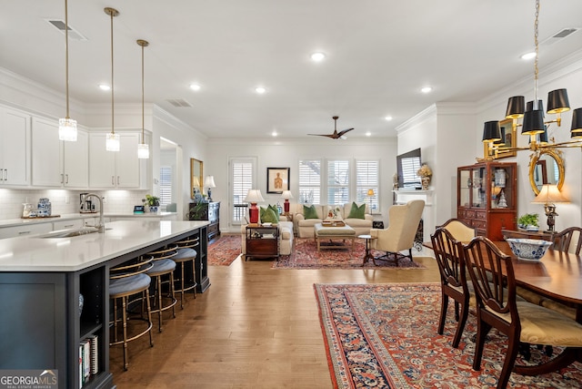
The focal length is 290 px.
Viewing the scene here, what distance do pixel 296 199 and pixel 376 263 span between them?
435 centimetres

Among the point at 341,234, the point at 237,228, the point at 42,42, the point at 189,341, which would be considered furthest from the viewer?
the point at 237,228

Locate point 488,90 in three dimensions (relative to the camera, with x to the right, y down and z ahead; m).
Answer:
(3.35, -1.76, 4.90)

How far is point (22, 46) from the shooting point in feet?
10.9

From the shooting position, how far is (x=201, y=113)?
6.30 m

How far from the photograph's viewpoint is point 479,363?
2045mm

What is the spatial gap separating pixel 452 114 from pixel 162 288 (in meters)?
5.86

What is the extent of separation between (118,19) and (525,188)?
5825 millimetres

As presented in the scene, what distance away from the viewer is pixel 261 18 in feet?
9.22

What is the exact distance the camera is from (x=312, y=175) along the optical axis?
923 cm

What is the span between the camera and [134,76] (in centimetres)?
423

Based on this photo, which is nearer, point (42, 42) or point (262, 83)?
point (42, 42)

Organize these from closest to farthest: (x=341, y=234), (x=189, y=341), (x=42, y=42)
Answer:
(x=189, y=341), (x=42, y=42), (x=341, y=234)

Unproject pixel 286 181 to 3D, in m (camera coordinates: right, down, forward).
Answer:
(-0.13, -0.40, 9.20)

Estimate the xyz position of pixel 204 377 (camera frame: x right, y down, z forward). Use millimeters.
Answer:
(-602, 1268, 2008)

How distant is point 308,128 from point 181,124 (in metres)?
3.24

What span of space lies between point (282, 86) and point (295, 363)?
391cm

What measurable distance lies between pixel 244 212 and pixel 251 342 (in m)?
6.83

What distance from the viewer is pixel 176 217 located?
21.6 feet

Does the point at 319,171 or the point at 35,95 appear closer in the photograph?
the point at 35,95

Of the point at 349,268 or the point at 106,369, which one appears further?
the point at 349,268

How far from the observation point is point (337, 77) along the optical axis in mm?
4320
